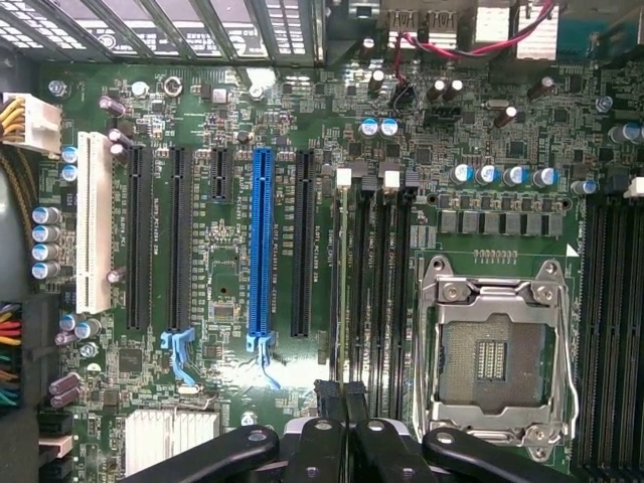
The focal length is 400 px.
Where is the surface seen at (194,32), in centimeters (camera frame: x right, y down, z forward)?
(-5.4, -9.2, 16.9)

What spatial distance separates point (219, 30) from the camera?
0.164 m

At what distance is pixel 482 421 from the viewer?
0.195 metres

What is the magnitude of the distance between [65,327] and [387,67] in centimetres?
20.5

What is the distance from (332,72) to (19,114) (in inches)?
5.67

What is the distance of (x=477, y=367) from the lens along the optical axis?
0.646 ft

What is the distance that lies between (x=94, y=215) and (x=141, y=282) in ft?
0.126

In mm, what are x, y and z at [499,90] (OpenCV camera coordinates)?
(88, -77, 195)

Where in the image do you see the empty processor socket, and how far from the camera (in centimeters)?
[493, 347], 19.6 centimeters

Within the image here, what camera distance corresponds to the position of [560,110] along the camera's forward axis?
0.195 meters

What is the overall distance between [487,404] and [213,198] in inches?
6.69

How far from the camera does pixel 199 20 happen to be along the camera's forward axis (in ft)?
0.517

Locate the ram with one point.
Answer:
(341, 292)

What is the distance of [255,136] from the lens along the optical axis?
197 millimetres

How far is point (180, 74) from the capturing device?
197 mm

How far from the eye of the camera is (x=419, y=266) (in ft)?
0.650

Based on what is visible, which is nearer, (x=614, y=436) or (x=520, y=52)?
(x=520, y=52)

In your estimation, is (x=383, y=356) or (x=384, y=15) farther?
(x=383, y=356)
